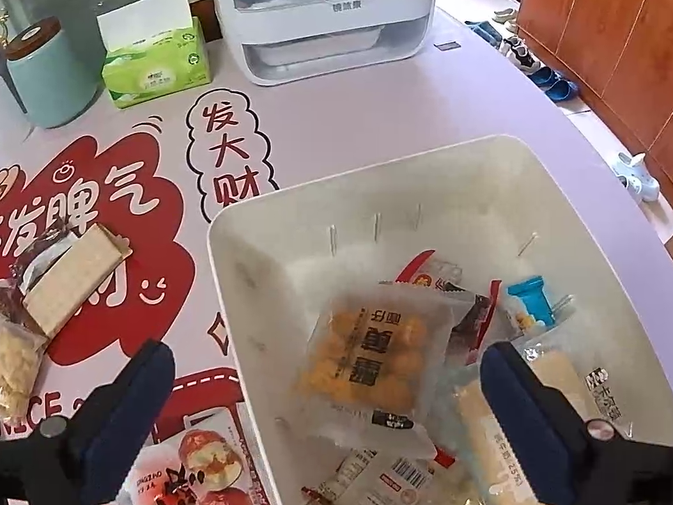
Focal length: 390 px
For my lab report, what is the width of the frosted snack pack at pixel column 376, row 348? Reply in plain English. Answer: Edge to edge, the frosted snack pack at pixel column 376, row 348 spans 8.4 cm.
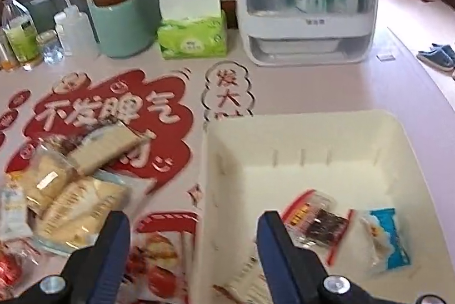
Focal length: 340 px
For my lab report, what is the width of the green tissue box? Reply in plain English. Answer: Edge to edge, the green tissue box spans 7.9 cm.
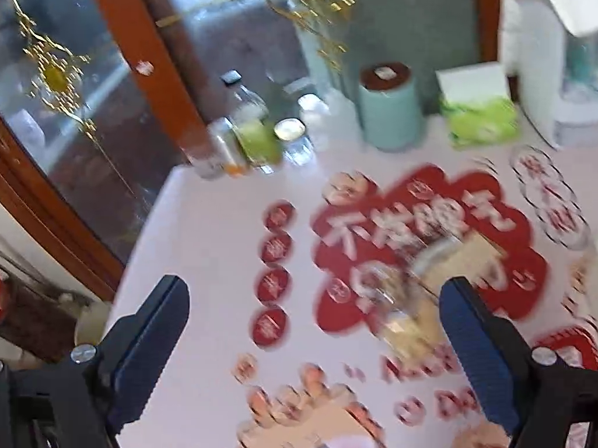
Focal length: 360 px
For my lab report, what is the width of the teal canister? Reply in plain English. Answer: Edge to edge, the teal canister spans 10.6 cm.
